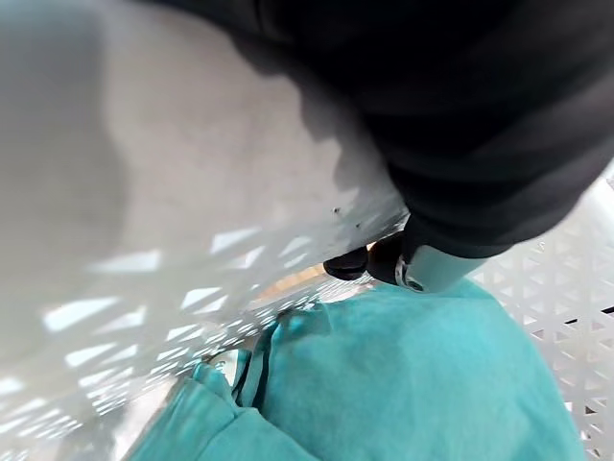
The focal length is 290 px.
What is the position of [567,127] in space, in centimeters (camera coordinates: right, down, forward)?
(3.8, -1.7, 4.3)

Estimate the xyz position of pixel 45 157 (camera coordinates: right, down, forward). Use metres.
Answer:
(-0.036, -0.011, 0.039)

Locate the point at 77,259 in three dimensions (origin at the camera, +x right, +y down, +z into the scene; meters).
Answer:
(-0.031, 0.002, 0.038)

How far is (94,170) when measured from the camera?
0.132ft

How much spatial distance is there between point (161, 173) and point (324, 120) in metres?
0.031

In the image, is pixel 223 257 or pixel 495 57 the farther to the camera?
pixel 223 257

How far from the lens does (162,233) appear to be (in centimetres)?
4.3

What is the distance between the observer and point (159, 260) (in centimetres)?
4.8

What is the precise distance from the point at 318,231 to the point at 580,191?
0.174 ft

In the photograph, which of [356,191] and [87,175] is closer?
[87,175]

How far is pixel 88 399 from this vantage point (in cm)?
11.8

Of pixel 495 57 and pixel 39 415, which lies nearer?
pixel 495 57

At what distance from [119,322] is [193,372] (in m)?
0.129

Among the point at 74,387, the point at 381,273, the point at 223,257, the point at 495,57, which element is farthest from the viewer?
the point at 381,273

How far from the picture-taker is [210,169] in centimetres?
4.3

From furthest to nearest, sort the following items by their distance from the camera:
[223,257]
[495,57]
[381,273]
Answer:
[381,273], [223,257], [495,57]

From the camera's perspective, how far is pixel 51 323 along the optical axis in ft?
0.165

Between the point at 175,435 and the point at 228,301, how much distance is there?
9.8cm

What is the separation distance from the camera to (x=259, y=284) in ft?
0.334

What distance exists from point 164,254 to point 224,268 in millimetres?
21

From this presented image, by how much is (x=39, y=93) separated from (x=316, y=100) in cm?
4.0

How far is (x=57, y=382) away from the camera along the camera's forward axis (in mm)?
74

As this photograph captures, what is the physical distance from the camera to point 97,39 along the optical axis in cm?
3.9
